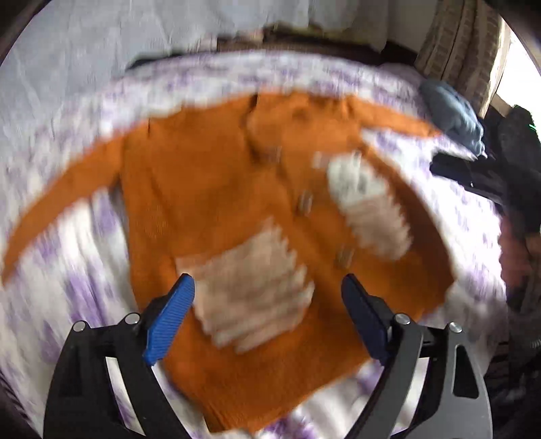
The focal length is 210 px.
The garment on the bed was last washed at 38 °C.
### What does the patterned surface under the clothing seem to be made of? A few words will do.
Some kind of fabric

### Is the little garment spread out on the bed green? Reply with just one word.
Orange

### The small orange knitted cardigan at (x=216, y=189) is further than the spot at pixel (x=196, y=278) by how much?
About 40 mm

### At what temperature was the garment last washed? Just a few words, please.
At 38 °C

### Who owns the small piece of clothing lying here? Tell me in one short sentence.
I can't tell who owns it from the photo.

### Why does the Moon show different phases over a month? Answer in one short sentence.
As the Moon orbits Earth, we see different amounts of its sunlit half.

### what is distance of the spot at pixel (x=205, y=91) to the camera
About 323 mm

